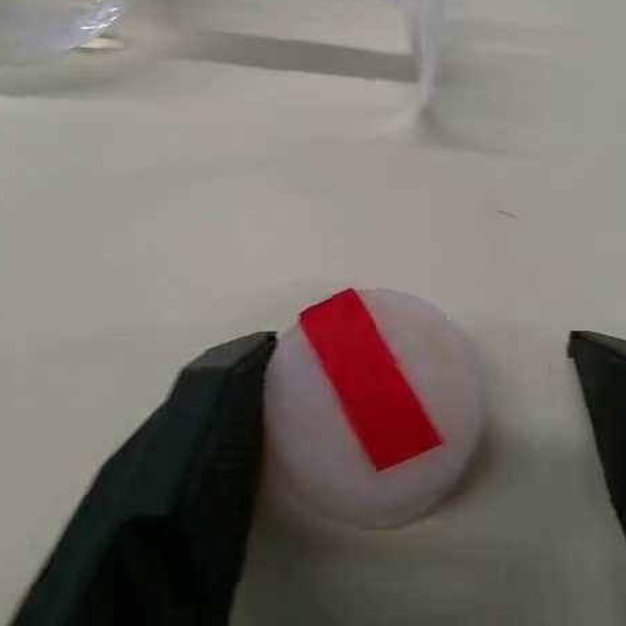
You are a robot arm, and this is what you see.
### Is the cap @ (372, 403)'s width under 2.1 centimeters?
no

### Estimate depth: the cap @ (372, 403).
about 8.5 centimeters

